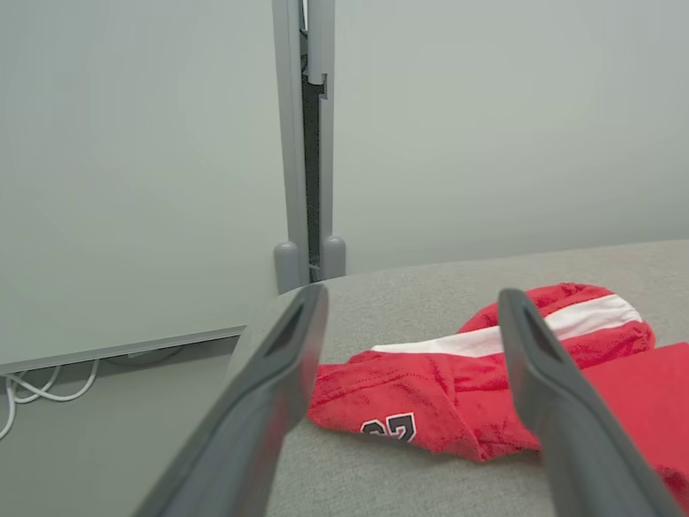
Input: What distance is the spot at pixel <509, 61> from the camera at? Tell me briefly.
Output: About 652 mm from the camera.
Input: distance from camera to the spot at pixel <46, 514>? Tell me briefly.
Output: 619 mm.
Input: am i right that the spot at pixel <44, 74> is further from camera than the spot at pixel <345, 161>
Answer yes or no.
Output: No
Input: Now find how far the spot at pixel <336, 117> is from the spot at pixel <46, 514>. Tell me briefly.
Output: Just about 678 mm.
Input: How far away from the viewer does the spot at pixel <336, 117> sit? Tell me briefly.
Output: Depth: 657 mm.
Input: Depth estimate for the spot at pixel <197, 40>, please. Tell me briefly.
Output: I'd estimate 574 mm.
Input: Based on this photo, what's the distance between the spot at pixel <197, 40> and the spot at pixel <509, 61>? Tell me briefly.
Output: 443 mm or so.
